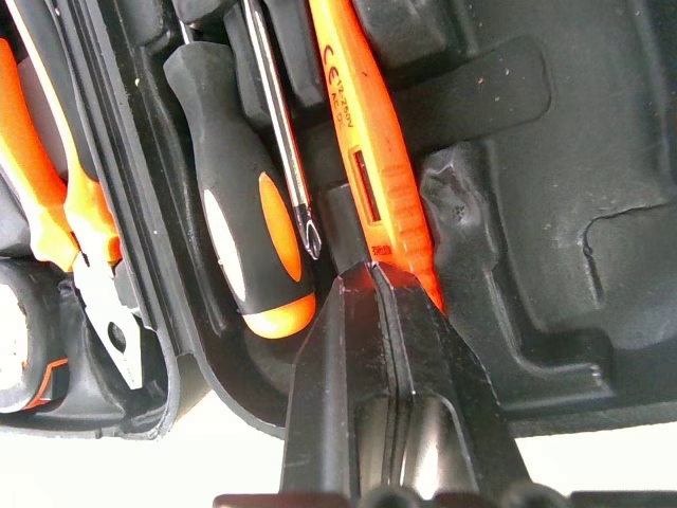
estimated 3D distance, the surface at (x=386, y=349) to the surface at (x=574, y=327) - 0.063 meters
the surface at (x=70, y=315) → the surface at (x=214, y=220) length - 0.091 meters
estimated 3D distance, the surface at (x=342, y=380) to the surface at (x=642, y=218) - 0.080 meters
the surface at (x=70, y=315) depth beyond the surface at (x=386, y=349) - 0.096 meters
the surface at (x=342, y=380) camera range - 0.060 meters
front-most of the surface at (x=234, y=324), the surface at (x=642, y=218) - The surface at (x=642, y=218)
